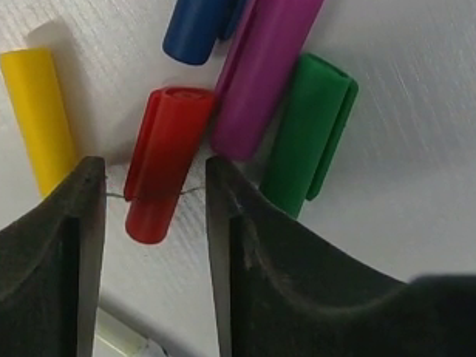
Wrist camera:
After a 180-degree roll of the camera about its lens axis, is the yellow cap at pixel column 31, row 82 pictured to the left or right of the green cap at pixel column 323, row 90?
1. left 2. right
2
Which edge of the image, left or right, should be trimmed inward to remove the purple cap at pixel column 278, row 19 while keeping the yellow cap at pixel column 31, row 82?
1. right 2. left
1
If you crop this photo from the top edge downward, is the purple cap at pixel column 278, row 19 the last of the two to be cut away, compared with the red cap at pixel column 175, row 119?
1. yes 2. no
2
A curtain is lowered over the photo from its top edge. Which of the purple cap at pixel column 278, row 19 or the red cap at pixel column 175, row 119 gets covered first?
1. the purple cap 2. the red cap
1
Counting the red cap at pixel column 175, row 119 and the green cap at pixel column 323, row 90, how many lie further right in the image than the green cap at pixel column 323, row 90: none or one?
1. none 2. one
1
